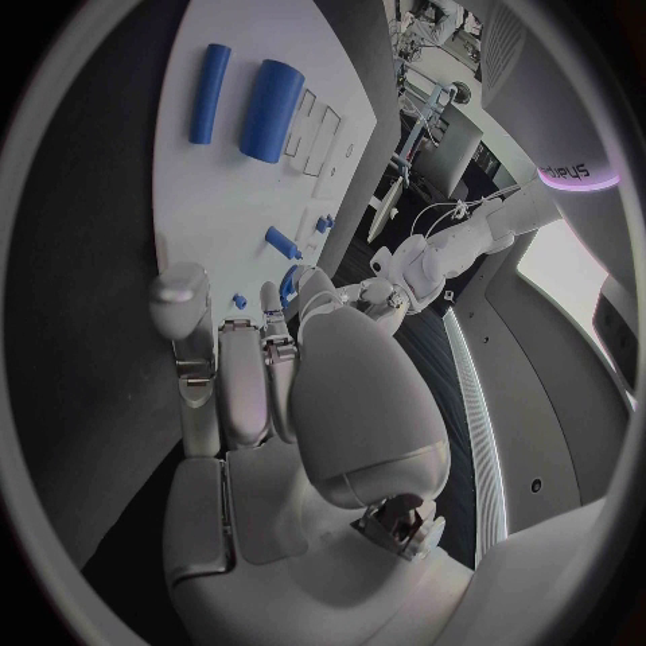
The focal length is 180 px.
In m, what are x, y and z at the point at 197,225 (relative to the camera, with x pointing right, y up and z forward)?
(-0.093, 0.060, 0.113)

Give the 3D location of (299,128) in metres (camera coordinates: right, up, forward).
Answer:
(-0.018, 0.148, 0.134)

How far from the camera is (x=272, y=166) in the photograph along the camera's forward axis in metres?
0.150

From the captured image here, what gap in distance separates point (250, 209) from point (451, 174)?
5.180 ft

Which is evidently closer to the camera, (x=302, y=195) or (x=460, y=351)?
(x=302, y=195)

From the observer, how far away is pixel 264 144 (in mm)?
98

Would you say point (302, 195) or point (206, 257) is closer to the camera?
point (206, 257)

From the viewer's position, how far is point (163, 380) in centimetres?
16.6

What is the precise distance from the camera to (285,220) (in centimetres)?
22.8

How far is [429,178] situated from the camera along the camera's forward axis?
1131 millimetres

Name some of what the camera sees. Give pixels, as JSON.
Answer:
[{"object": "thick cylinder", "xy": [275, 90]}]

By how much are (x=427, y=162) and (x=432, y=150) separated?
9.7cm

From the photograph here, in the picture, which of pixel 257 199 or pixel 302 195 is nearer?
pixel 257 199

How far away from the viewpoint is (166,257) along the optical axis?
10.1cm

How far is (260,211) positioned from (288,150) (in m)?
0.058

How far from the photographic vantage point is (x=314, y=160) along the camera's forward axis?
7.03 inches

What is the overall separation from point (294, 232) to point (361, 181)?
11.89 inches

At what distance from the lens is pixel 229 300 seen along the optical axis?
0.633ft
